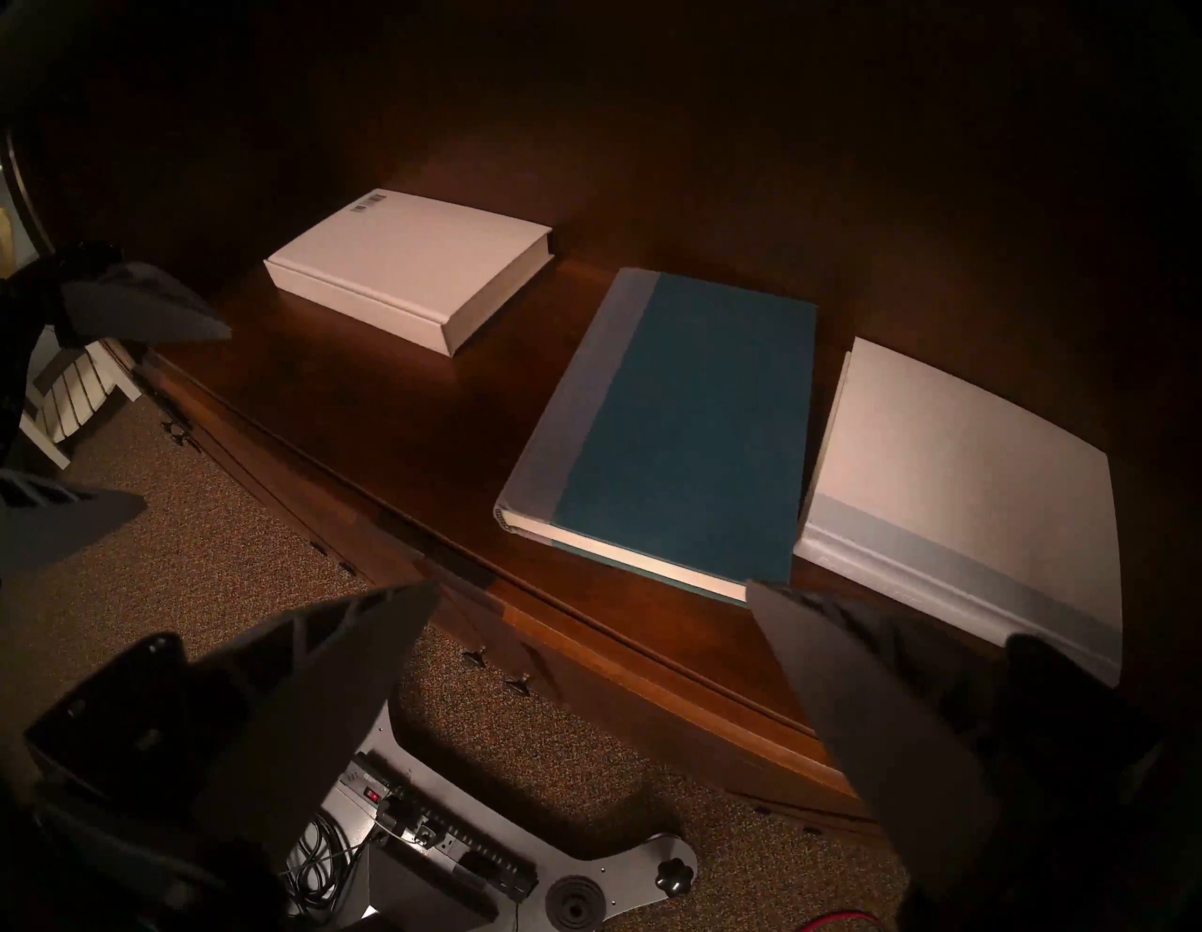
1. Put a dot at the midpoint of the blue book at (661, 464) and the white book at (423, 270): is the blue book at (661, 464) to the dot's right or left?
right
2. If the wrist rolled 180 degrees so the camera is upside down, would the blue book at (661, 464) show up to the right or left of the white book at (423, 270)?
left
